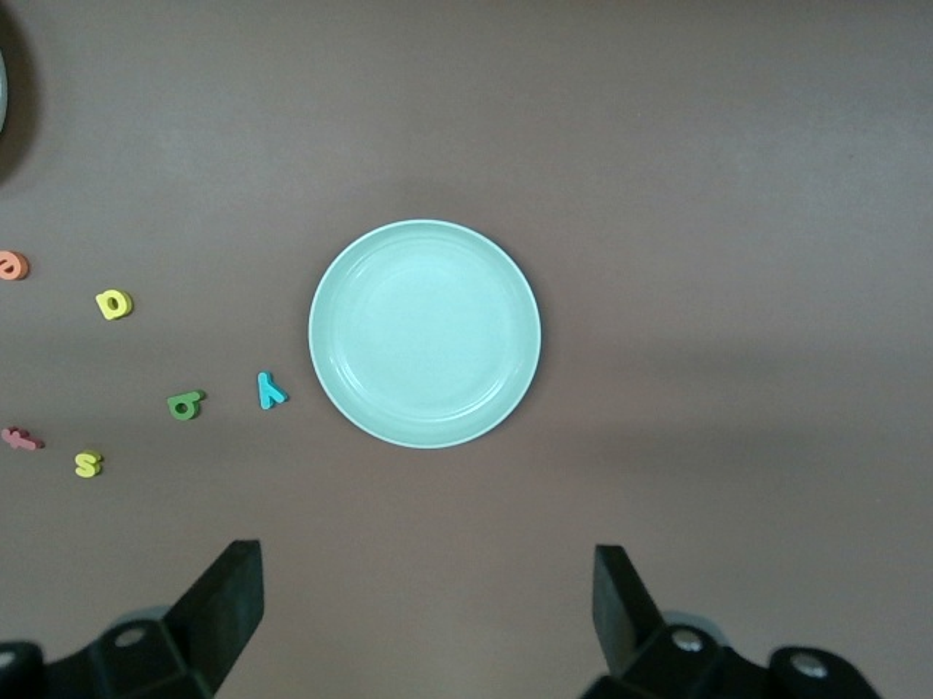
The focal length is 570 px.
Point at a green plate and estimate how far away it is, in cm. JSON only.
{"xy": [426, 324], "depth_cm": 50.0}
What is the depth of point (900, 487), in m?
0.523
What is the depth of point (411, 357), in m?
0.507
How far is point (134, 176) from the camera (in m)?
0.486
